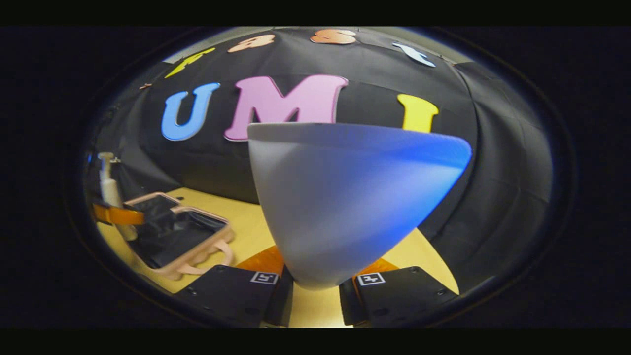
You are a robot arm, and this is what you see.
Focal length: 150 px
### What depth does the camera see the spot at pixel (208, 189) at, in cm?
Approximately 53.3 cm.

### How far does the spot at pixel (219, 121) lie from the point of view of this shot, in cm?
Looks like 38.7 cm.

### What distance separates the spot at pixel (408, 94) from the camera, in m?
Roughly 0.308 m from the viewpoint.

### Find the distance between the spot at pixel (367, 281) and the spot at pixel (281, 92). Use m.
My estimate is 0.499 m.

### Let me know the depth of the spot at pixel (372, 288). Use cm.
Roughly 5.7 cm from the viewpoint.

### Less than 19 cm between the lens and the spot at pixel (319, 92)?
No.

